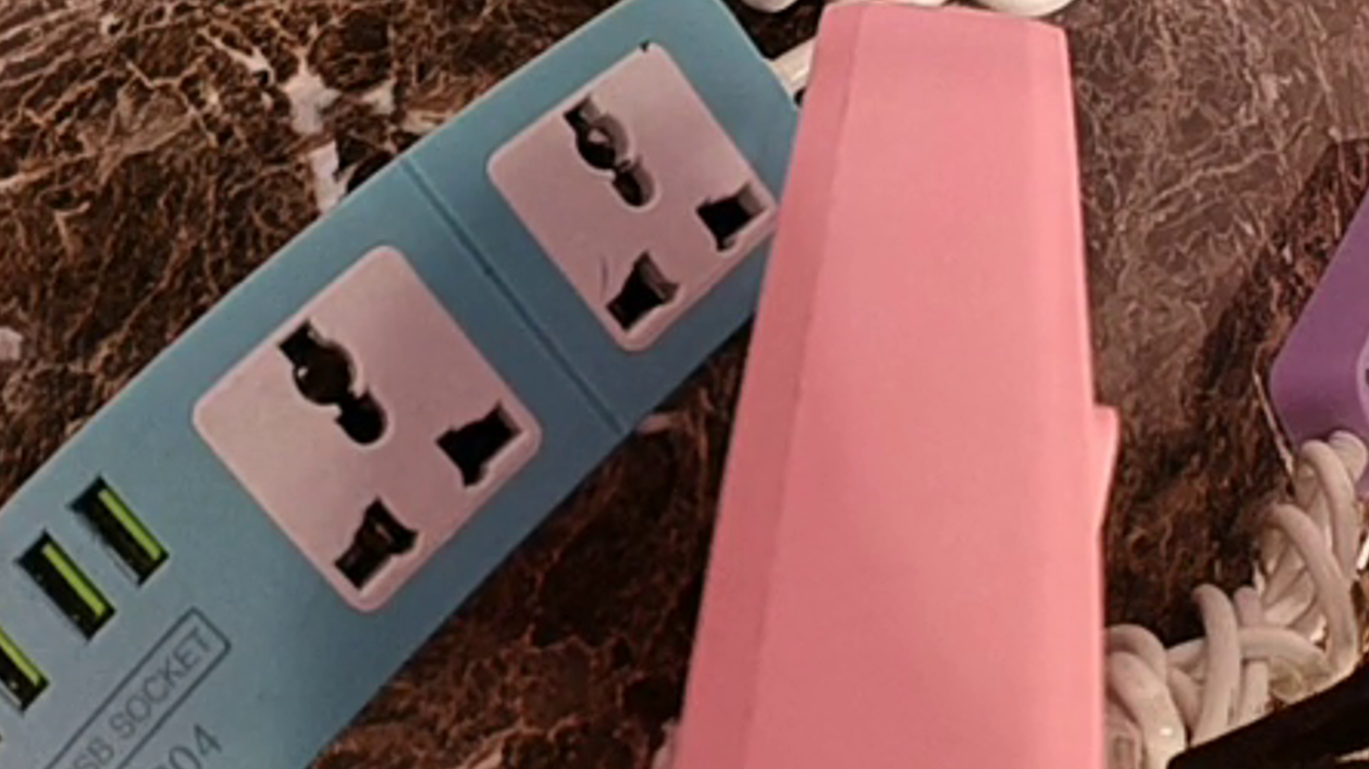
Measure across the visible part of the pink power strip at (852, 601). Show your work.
Physical size ≈ 2.9 cm
Edge pixels: (706, 595), (1099, 612)
Size in the image = √((1099 - 706)² + (612 - 595)²) = 393 px
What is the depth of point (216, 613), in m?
0.109
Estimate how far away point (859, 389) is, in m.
0.086
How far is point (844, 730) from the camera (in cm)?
7.0
